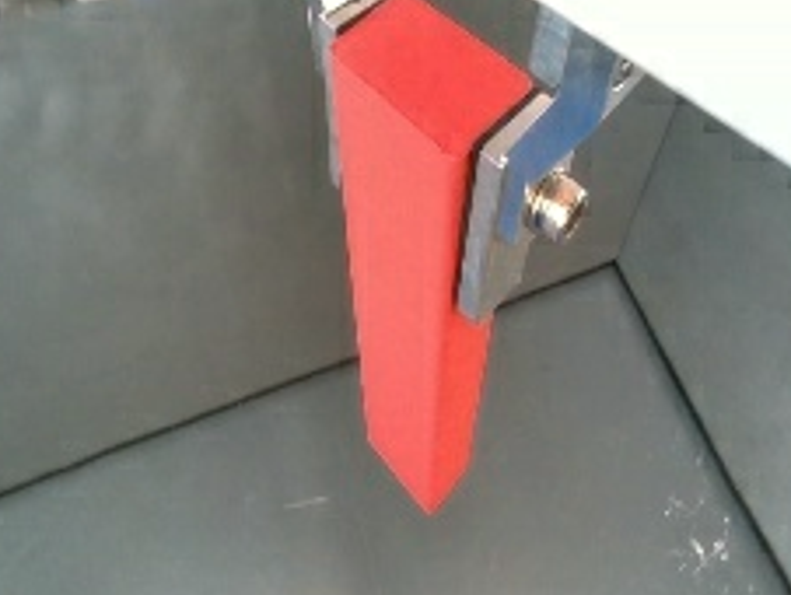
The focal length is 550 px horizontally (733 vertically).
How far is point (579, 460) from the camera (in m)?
0.39
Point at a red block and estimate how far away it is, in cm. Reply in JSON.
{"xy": [414, 92], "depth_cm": 12.3}
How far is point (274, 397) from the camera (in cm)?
39.6
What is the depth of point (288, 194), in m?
0.37
